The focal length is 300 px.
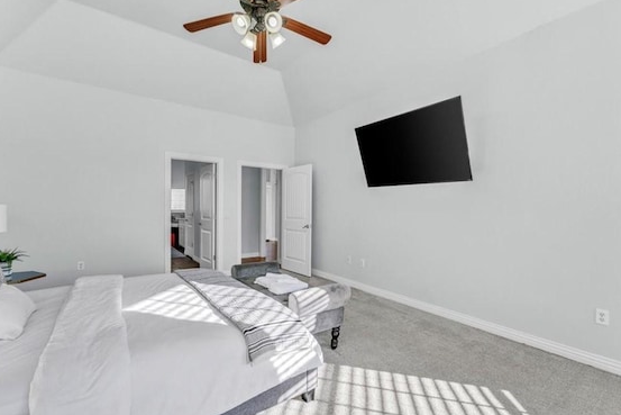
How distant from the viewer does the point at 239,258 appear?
516 centimetres

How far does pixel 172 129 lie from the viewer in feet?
14.8

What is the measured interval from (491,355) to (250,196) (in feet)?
17.4

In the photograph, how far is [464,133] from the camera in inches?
114

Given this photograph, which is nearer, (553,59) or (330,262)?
(553,59)

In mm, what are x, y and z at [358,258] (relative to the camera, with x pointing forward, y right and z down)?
(4429, 706, 746)

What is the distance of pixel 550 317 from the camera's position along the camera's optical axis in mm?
2599

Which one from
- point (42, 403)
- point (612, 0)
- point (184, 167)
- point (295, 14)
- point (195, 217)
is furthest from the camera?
point (184, 167)

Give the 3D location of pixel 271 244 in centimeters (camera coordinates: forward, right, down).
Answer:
(687, -90, 85)

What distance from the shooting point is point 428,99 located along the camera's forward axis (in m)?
3.54

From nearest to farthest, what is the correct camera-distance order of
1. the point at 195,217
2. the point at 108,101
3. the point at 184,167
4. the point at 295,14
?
the point at 295,14
the point at 108,101
the point at 195,217
the point at 184,167

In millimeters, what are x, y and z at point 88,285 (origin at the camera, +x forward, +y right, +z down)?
(2117, -1570, 549)

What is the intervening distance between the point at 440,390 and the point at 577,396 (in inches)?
34.6

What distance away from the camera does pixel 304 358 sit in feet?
5.61

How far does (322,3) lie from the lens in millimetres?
3216

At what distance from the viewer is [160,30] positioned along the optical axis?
12.0ft

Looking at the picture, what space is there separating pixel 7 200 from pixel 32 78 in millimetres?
1452

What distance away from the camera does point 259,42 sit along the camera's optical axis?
8.32 ft

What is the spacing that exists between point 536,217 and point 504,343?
117cm

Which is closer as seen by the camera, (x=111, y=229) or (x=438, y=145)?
(x=438, y=145)

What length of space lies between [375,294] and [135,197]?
359 cm

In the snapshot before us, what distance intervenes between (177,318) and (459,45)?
137 inches
